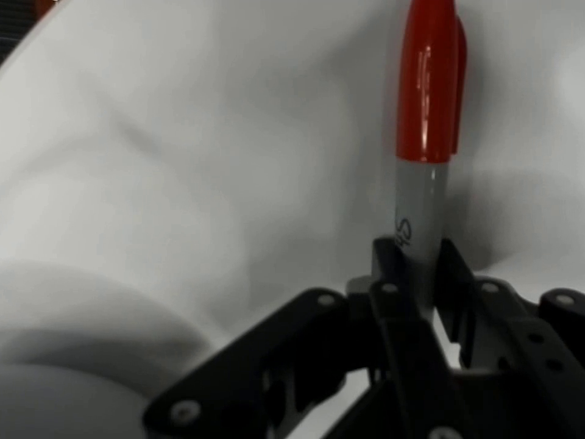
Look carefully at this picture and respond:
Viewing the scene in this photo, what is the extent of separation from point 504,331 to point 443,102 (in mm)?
72

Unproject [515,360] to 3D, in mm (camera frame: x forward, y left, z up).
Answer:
(88, -46, -29)

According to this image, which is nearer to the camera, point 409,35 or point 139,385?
point 409,35

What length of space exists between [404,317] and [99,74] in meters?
0.125

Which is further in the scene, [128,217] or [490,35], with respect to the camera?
[128,217]

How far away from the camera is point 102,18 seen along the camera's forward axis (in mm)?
148

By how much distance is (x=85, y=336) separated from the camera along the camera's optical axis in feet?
0.619

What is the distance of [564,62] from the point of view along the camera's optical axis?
144 mm

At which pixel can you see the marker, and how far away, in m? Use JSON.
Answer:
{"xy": [425, 146], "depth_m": 0.138}

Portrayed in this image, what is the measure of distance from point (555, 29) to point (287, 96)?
0.299 ft

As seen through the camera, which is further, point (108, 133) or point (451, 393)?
point (108, 133)

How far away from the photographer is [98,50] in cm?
15.1

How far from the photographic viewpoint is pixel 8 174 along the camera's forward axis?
0.548 feet

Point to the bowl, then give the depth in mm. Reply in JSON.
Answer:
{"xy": [29, 404], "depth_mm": 143}

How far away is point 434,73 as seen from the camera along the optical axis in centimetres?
13.2

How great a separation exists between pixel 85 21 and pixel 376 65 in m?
0.094

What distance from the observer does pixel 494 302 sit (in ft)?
0.378

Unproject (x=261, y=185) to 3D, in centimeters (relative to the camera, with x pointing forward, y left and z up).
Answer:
(16.4, 1.1, 1.2)

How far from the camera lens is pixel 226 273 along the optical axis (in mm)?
177
